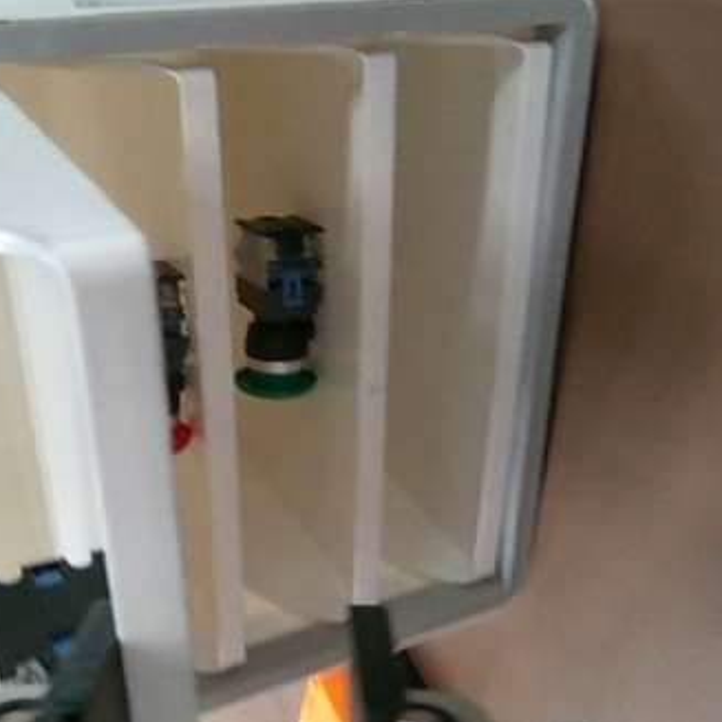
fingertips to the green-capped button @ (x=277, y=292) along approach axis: 0.211 metres
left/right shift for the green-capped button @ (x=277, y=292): right 0.005 metres
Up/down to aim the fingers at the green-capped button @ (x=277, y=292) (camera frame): up
